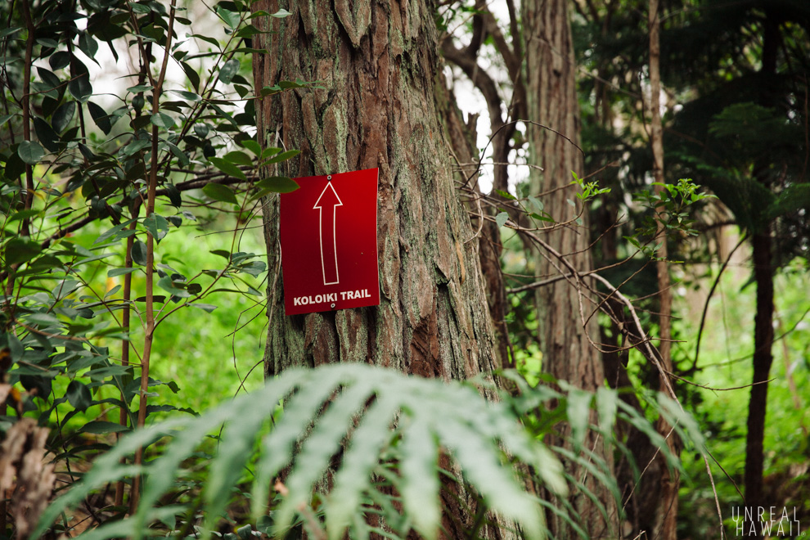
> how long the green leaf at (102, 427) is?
0.07 metres
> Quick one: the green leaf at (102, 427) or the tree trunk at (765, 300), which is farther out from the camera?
the tree trunk
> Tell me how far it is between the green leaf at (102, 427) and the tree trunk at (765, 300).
2.39 metres
